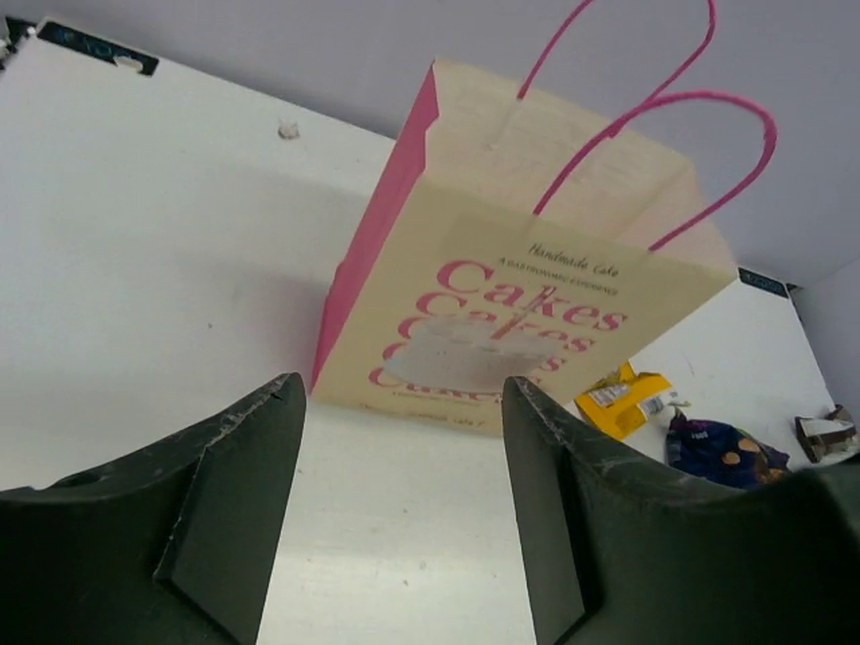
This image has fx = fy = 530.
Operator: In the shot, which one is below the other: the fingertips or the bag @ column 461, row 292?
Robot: The fingertips.
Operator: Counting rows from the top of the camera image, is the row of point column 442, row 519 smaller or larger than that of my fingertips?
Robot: Larger.
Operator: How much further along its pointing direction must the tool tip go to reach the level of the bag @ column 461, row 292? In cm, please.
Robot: 14 cm.
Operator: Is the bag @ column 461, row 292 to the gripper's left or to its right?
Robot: Right.
